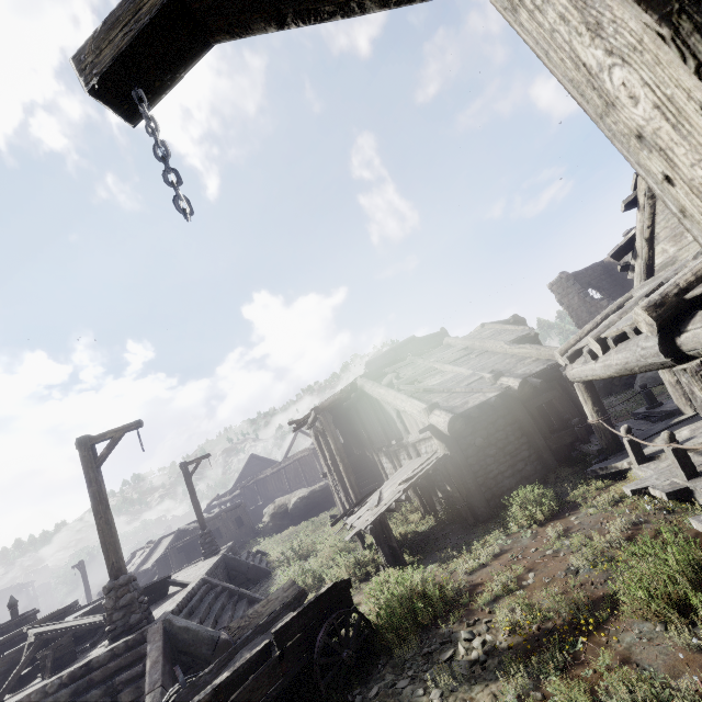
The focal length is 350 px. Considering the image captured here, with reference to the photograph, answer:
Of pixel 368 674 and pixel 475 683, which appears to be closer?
pixel 475 683

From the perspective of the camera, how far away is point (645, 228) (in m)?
7.57

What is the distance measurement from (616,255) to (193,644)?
12.9 meters

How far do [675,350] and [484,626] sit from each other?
15.2 ft

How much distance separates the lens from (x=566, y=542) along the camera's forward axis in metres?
6.16

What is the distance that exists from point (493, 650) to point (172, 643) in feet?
21.7

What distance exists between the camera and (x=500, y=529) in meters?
8.09

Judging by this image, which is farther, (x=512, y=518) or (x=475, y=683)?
(x=512, y=518)

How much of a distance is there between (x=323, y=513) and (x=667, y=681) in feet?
80.1

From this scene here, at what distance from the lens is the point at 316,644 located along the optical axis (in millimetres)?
5195

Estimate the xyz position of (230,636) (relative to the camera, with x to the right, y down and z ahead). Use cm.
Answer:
(-213, 507, 623)

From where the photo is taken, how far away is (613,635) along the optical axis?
388 centimetres

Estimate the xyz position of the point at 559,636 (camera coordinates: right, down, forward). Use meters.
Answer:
(2.50, 3.42, 4.20)

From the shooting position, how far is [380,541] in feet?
28.6

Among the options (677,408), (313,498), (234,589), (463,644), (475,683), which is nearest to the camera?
(475,683)

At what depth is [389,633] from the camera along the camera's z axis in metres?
5.44

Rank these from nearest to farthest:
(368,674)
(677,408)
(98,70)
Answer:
(98,70) → (368,674) → (677,408)

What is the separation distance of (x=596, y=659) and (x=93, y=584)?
9207 centimetres

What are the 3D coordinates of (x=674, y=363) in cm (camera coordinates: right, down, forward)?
(432, 17, 470)

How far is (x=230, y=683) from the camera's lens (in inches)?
180

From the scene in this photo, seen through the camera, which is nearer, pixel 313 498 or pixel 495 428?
pixel 495 428

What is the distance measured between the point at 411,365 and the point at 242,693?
11.9 meters

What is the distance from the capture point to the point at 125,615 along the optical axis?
7.85 m
